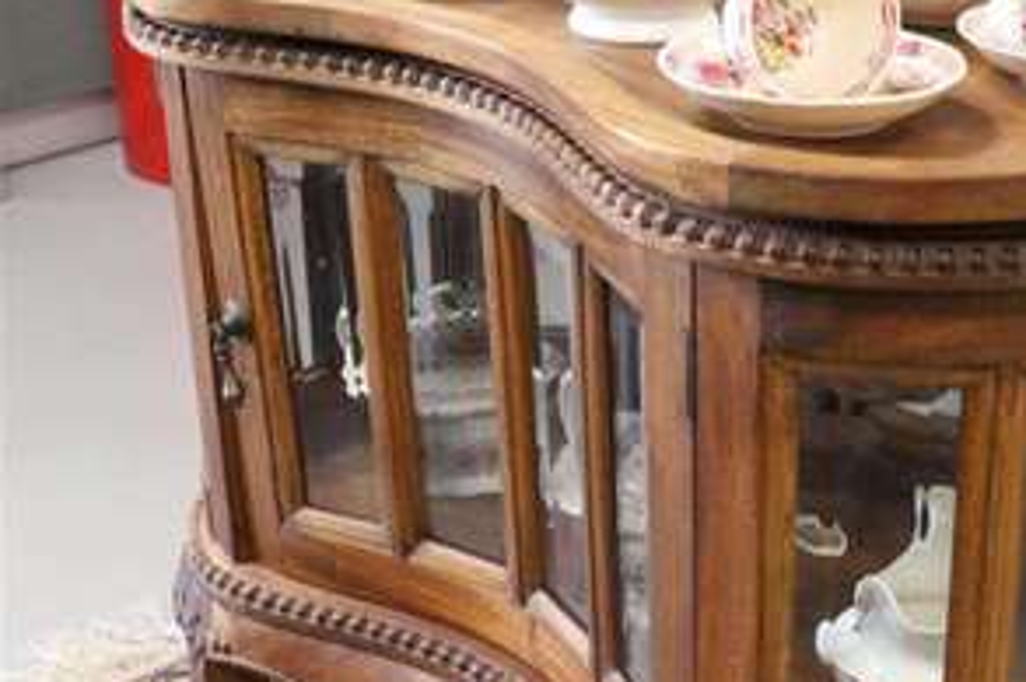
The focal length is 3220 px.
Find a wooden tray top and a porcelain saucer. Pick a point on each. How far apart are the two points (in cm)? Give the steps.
Wooden tray top: pixel (653, 120), depth ~ 152.7 cm
Porcelain saucer: pixel (789, 117), depth ~ 151.0 cm
Gap in the image plane ~ 6.4 cm
Depth gap = 152.7 - 151.0 = 1.7 cm
Total distance = sqrt(gap in the image plane**2 + depth gap**2) = sqrt(6.4**2 + 1.7**2) = 6.6 cm
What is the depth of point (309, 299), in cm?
184.9
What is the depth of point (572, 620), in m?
1.778
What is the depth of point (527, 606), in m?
1.812
